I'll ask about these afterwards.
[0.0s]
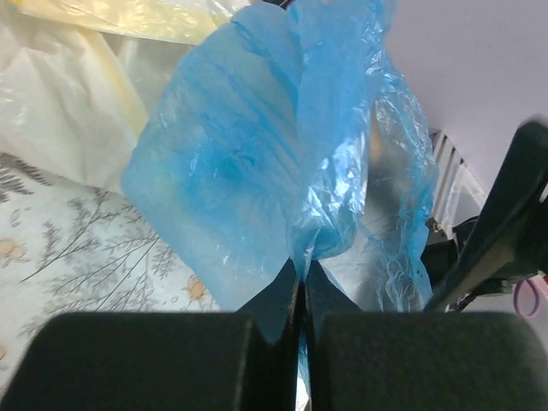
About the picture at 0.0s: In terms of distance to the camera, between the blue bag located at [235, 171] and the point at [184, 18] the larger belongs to the point at [184, 18].
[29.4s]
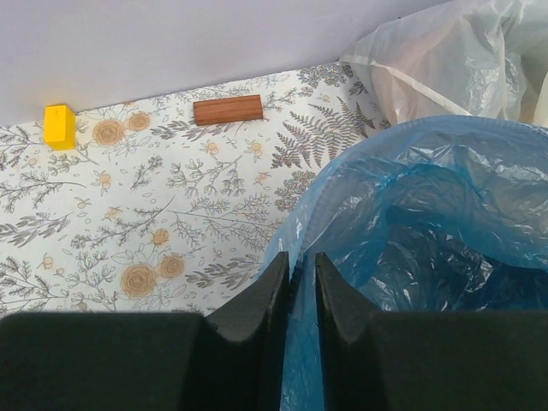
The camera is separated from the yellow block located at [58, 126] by 48.0 centimetres.
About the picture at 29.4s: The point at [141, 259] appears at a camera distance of 45.1 centimetres.
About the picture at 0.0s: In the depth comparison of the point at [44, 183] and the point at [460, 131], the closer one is the point at [44, 183].
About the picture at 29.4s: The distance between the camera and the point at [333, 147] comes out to 49.4 centimetres.
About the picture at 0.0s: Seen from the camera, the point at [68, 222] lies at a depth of 28.1 centimetres.
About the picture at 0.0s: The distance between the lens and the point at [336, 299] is 9.2 centimetres.
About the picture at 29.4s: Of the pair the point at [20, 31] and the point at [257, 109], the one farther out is the point at [257, 109].
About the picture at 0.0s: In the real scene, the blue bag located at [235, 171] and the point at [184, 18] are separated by 21.3 centimetres, point to point.
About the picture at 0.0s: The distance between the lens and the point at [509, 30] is 52.2 centimetres.
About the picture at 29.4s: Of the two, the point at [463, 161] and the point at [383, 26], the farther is the point at [383, 26].
